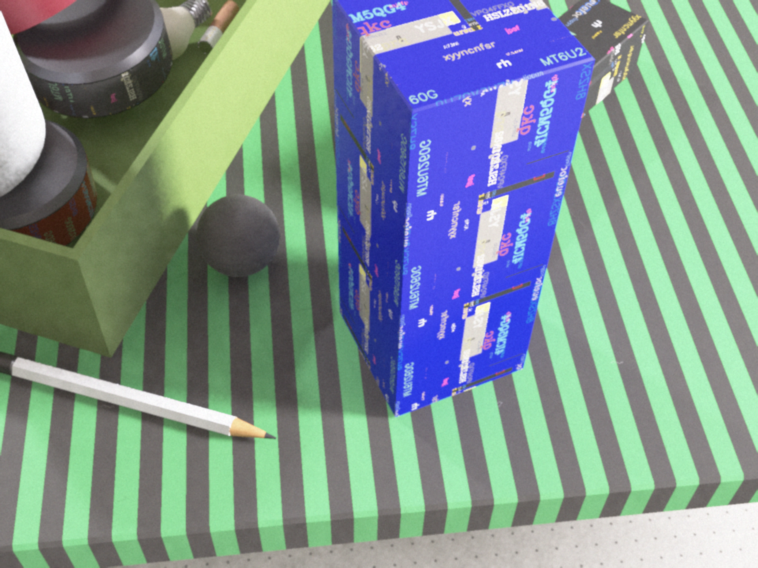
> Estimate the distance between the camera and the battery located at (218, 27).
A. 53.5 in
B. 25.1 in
B
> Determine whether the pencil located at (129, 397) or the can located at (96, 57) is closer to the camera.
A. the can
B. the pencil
B
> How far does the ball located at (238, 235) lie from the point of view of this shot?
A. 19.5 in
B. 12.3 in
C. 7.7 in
A
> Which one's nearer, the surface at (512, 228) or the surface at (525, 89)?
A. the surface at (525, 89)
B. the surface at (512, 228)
A
